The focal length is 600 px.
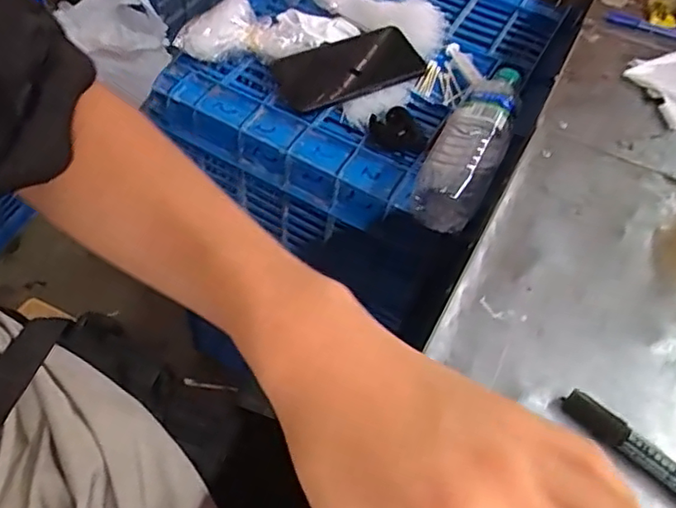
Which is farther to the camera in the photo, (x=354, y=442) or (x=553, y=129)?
(x=553, y=129)

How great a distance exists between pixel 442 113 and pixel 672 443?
0.434 m

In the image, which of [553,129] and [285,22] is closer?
[553,129]

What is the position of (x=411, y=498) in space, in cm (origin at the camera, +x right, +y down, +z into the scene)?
(2.4, 7.9, 19.4)

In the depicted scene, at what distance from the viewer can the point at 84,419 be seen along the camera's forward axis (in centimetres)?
39.1

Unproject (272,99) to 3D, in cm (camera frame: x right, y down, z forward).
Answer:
(-7.2, -16.8, 65.2)

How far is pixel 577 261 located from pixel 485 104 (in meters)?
0.215

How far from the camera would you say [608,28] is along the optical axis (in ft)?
2.049

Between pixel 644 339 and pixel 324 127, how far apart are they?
1.289 ft

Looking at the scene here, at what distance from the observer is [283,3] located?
77.8 centimetres

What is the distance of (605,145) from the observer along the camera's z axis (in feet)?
1.678

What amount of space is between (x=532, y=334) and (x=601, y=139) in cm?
22.1

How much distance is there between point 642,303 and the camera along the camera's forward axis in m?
0.406

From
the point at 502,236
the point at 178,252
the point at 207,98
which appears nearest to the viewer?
the point at 178,252

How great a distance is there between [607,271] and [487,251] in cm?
8.4

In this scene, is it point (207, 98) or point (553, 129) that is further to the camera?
point (207, 98)

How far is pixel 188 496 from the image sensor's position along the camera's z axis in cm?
42.1

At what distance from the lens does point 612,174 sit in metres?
0.487

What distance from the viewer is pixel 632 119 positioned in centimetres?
53.4

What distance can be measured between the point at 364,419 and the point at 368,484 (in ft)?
0.072

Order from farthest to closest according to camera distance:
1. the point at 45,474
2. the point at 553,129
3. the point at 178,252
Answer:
the point at 553,129, the point at 45,474, the point at 178,252

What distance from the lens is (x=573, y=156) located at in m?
0.498

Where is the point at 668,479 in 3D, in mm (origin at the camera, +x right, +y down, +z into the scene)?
(182, 124, 329)
